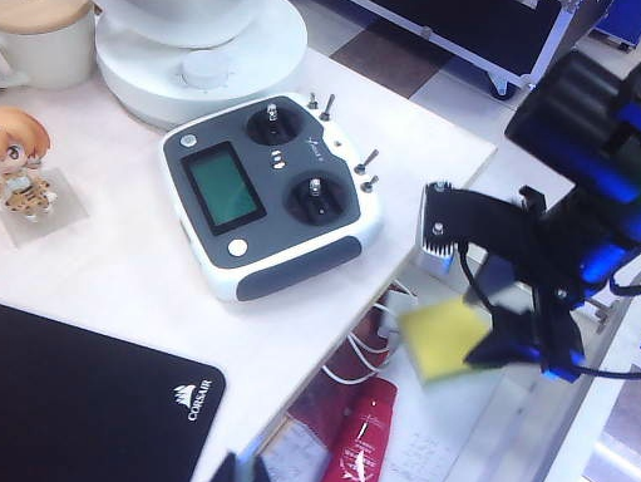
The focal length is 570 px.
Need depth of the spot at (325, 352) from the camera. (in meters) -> It's about 0.423 meters away.
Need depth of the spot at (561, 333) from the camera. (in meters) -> The depth is 0.367 meters.
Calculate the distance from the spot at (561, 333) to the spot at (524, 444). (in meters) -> Around 0.190 meters.
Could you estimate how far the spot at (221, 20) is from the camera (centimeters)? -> I'd say 53.1 centimeters.
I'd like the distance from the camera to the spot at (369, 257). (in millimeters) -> 477 millimeters from the camera.
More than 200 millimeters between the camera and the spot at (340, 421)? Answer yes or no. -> Yes.
